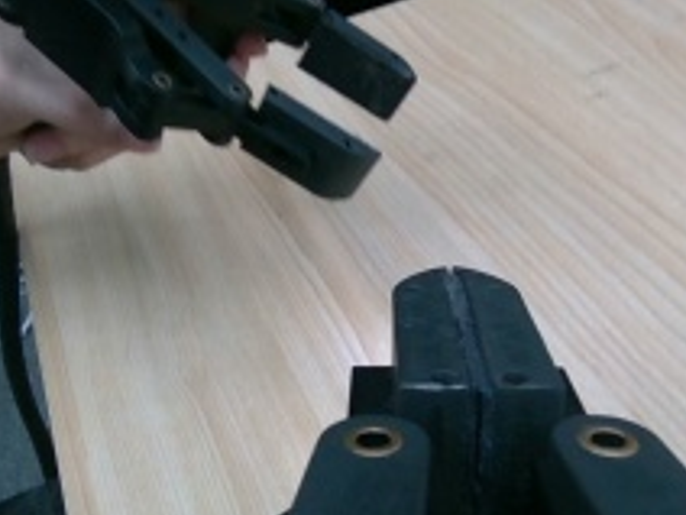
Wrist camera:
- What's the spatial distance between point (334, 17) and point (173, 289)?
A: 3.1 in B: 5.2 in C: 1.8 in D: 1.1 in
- B: 5.2 in
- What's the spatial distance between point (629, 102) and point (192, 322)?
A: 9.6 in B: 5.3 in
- A: 9.6 in
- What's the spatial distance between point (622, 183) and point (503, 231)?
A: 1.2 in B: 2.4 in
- B: 2.4 in
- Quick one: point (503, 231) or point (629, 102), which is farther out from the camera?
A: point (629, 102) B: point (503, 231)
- A: point (629, 102)
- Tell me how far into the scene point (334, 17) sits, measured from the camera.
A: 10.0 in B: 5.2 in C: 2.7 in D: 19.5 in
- A: 10.0 in
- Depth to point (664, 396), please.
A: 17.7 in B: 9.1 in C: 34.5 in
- B: 9.1 in
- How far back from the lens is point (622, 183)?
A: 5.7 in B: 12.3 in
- B: 12.3 in
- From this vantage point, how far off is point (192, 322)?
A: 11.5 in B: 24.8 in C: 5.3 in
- A: 11.5 in
